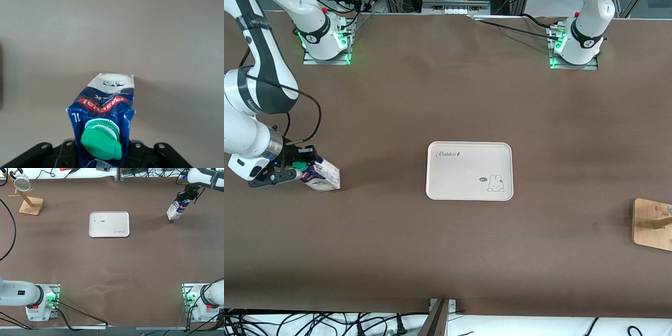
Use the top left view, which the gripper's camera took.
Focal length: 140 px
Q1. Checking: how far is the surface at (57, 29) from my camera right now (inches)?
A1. About 12.9 inches.

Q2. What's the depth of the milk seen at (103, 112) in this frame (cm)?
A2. It's 12.7 centimetres away.

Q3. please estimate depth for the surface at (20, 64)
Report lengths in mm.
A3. That's 361 millimetres.

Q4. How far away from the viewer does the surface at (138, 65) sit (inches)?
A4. Close to 12.7 inches.

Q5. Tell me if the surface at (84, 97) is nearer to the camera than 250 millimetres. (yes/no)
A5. Yes.

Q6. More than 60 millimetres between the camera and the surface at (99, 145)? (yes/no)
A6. Yes.

